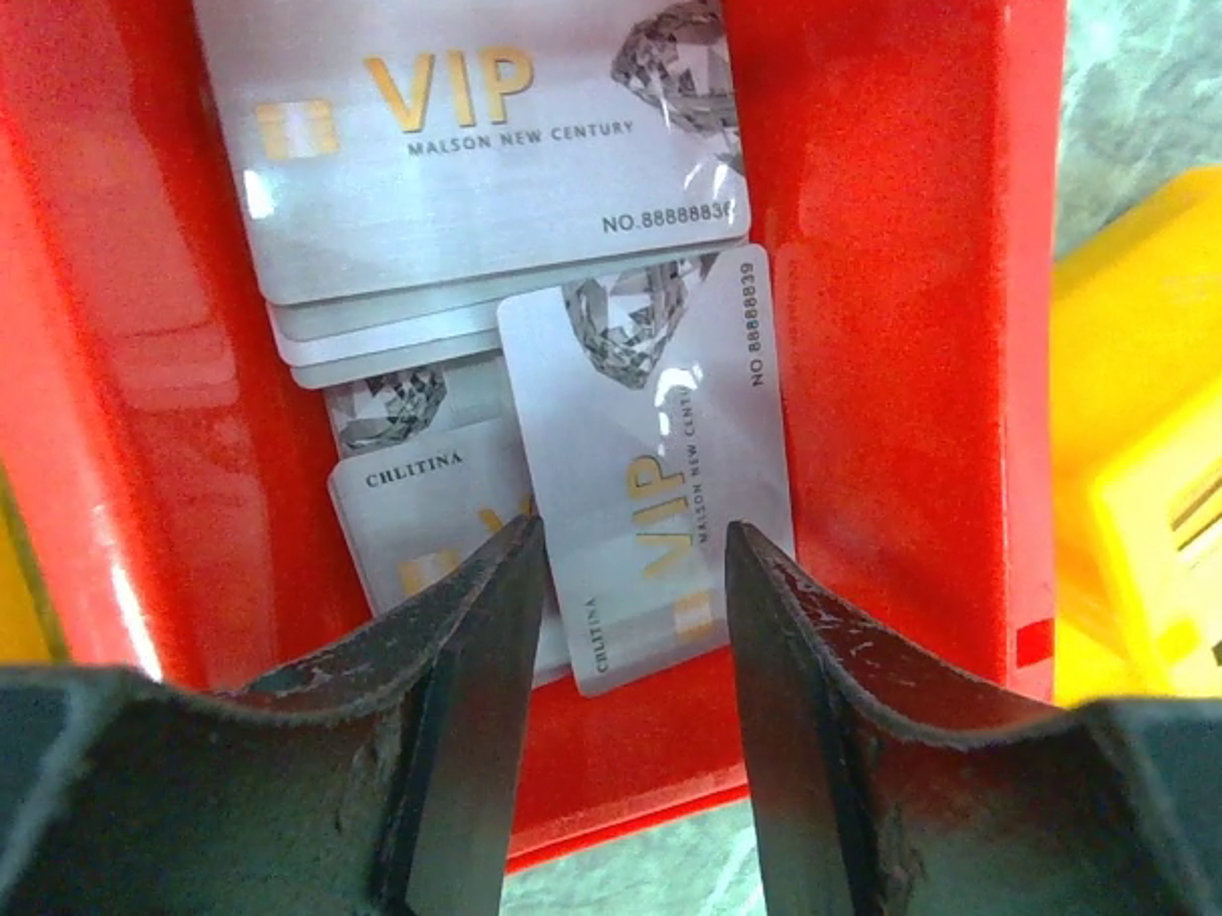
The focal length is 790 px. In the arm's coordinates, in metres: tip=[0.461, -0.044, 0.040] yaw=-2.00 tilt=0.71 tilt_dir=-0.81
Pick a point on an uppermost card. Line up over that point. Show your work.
Uppermost card: pixel (457, 111)
Where the gripper would land: (636, 523)
Error right in the picture ≈ -0.032 m
Error up in the picture ≈ 0.074 m
Picture right, in the arm's axes = (cos(yaw), sin(yaw)) = (cos(-2.00), sin(-2.00)) = (-0.416, -0.909)
Picture up, in the arm's axes = (-sin(yaw), cos(yaw)) = (0.909, -0.416)
Move = error right × picture right + error up × picture up = -0.032 × (-0.416, -0.909) + 0.074 × (0.909, -0.416) = (0.081, -0.002) m
Goal = tip + move = (0.461, -0.044) + (0.081, -0.002) = (0.542, -0.046) m
Distance to move = √(0.081² + (-0.002)²) = 0.081 m
Lined up before the move (within 0.02 m)? 0.081 ≥ 0.02, so no
